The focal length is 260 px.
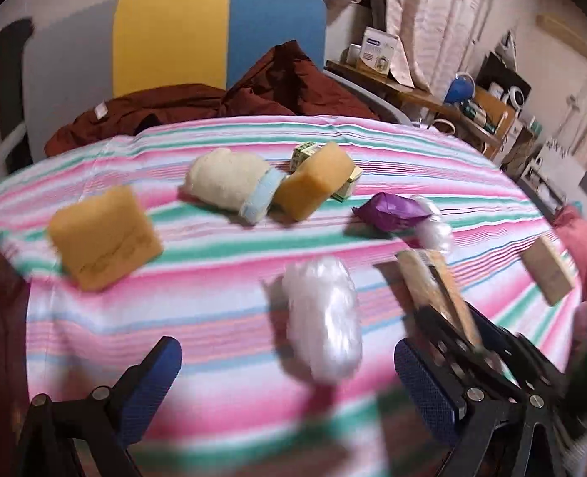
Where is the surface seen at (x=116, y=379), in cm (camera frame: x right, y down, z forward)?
(-10.1, 7.8, 10.3)

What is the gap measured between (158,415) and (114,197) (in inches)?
4.89

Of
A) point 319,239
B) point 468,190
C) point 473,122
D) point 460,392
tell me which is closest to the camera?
point 460,392

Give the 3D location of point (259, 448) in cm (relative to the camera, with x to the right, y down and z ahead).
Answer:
(-1.7, 10.5, 9.5)

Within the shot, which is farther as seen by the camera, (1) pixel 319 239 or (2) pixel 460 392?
(1) pixel 319 239

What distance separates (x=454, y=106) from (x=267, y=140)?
1.77 meters

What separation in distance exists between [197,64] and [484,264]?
0.89 metres

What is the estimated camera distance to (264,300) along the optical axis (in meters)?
0.16

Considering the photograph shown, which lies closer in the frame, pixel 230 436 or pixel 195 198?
pixel 230 436

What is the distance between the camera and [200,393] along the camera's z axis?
0.362ft

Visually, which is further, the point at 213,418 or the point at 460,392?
the point at 213,418

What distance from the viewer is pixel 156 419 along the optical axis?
0.306 feet

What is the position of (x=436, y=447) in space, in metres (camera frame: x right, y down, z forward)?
(0.093, 0.128, 0.100)

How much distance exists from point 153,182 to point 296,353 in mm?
204

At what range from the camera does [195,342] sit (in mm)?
130

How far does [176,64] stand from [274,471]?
92.6 cm

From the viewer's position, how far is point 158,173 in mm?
231

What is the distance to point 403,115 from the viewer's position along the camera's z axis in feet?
2.10

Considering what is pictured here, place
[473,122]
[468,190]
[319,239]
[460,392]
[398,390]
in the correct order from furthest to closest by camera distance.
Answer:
[473,122] > [468,190] > [319,239] > [398,390] > [460,392]

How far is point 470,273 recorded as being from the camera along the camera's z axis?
0.714ft

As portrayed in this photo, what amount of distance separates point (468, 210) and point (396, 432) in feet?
1.05

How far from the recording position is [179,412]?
0.10 m

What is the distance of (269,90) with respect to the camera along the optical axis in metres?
0.70
